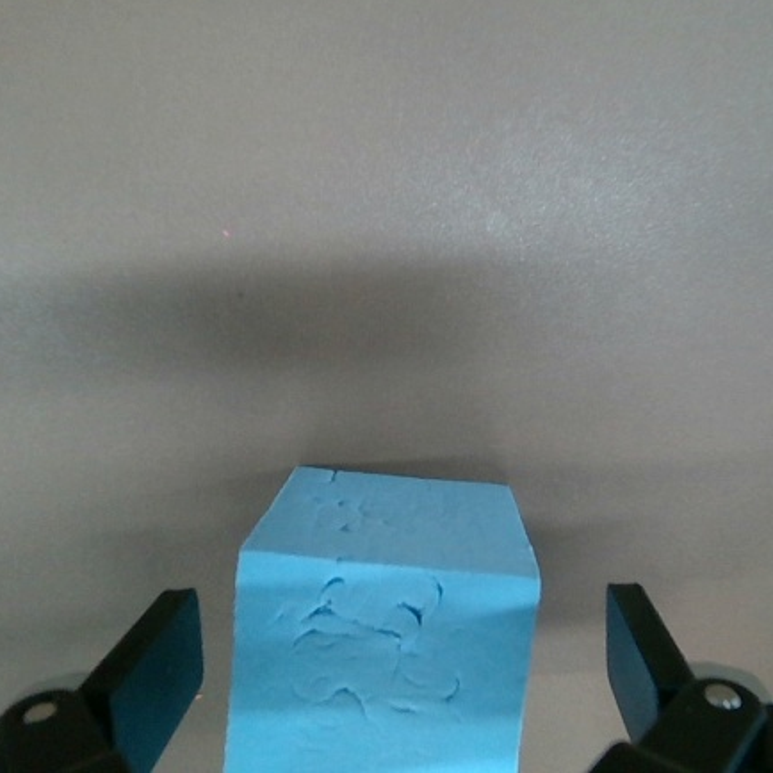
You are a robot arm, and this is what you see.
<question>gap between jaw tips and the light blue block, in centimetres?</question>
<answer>~2.8 cm.</answer>
